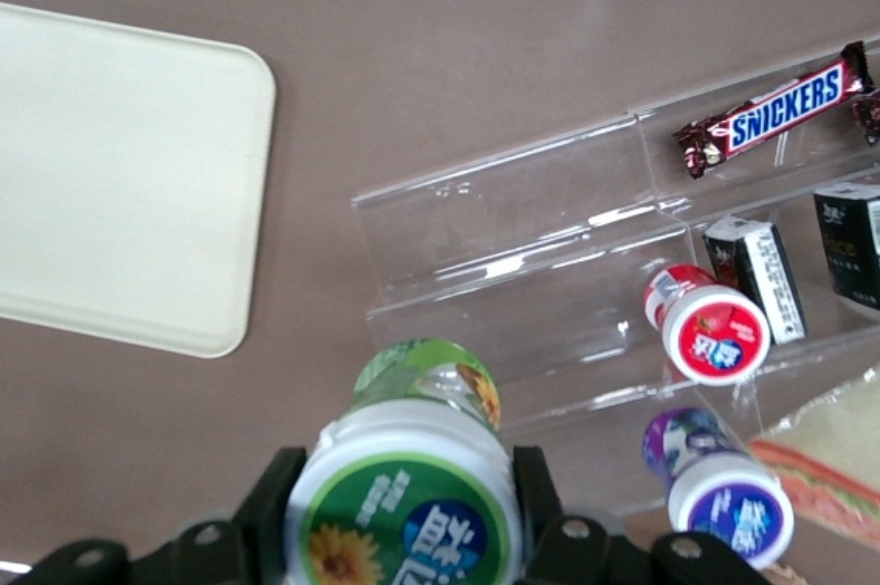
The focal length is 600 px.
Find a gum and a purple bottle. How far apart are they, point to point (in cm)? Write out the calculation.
Gum: at (408, 517), depth ≈ 13.1 cm
Purple bottle: at (718, 488), depth ≈ 28.2 cm
Difference across the image ≈ 14.6 cm
Depth difference = 28.2 - 13.1 = 15.1 cm
Distance = √(difference across the image² + depth difference²) = √(14.6² + 15.1²) = 21.0 cm
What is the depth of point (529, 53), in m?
0.47
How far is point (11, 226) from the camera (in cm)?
52.1
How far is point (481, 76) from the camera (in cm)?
47.8
